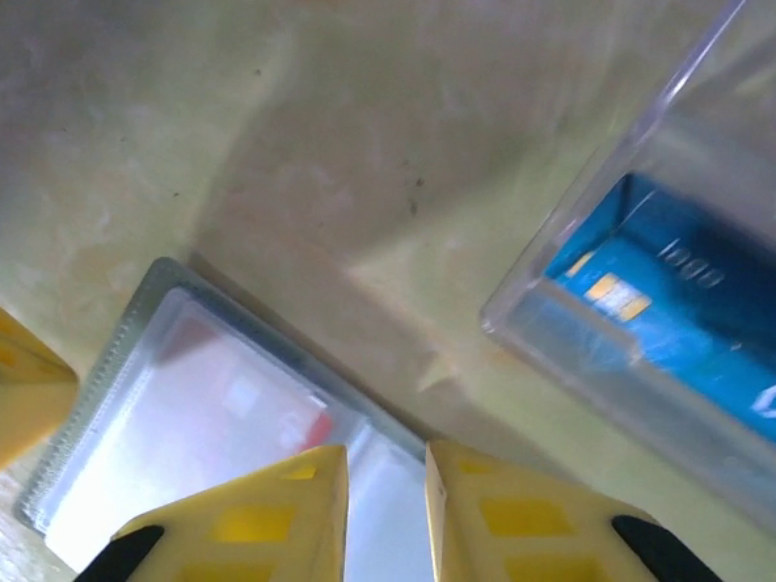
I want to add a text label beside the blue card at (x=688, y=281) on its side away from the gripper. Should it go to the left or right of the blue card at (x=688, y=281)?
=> right
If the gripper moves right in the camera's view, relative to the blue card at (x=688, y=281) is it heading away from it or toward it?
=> toward it
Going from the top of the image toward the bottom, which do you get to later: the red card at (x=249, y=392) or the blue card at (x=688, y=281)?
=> the red card
